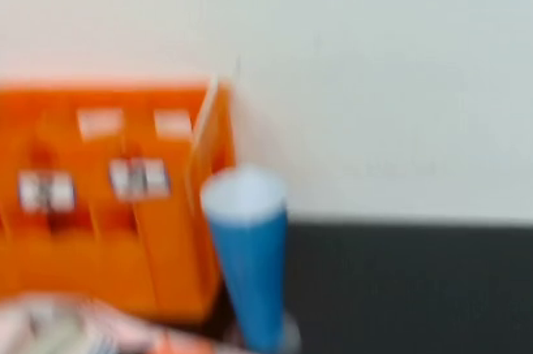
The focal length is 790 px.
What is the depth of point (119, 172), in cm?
52.9
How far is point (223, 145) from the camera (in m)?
0.642
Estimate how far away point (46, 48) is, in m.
0.655
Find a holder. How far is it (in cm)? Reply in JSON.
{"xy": [76, 184], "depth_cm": 53.7}
